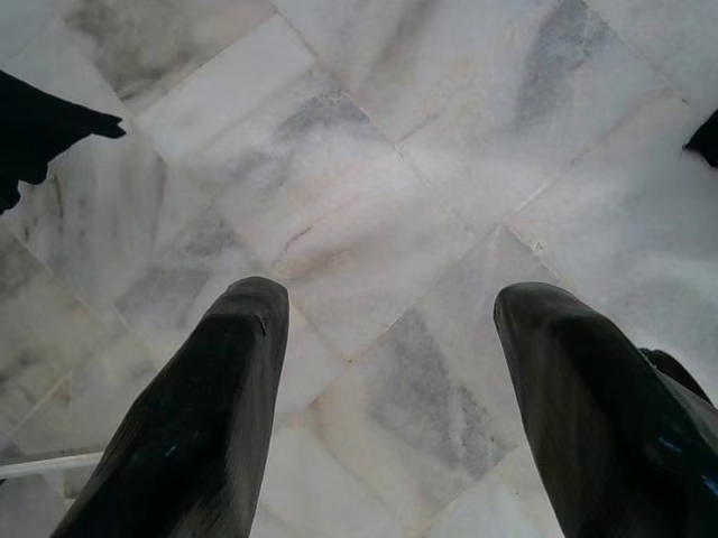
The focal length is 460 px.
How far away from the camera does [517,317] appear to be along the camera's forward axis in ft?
0.284

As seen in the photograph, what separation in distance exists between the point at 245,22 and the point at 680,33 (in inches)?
25.44

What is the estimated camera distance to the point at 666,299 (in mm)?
605

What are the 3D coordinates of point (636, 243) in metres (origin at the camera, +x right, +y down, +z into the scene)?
(0.365, -0.033, 0.614)

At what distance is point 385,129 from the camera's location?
697 mm

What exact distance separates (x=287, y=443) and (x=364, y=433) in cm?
12.7

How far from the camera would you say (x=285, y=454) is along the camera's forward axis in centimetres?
72.3

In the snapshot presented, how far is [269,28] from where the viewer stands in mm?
749

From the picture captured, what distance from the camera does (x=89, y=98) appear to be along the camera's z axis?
2.764 feet

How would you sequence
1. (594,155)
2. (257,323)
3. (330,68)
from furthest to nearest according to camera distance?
1. (330,68)
2. (594,155)
3. (257,323)

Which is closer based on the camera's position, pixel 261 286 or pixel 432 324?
pixel 261 286

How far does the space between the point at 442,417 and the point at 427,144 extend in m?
0.403

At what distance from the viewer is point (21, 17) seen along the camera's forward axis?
876 millimetres

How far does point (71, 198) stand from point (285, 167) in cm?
43.7

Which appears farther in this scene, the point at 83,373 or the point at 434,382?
the point at 83,373

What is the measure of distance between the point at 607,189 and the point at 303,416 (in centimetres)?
55.3

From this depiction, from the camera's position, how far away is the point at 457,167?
0.670 m

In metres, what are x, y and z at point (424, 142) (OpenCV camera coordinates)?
(0.089, -0.186, 0.682)

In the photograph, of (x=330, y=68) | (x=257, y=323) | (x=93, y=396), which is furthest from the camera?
(x=93, y=396)

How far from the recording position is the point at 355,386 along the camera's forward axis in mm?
699

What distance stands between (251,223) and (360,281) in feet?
0.674

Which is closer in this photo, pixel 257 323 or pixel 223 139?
pixel 257 323

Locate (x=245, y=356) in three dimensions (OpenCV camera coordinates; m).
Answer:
(-0.017, 0.013, 0.065)
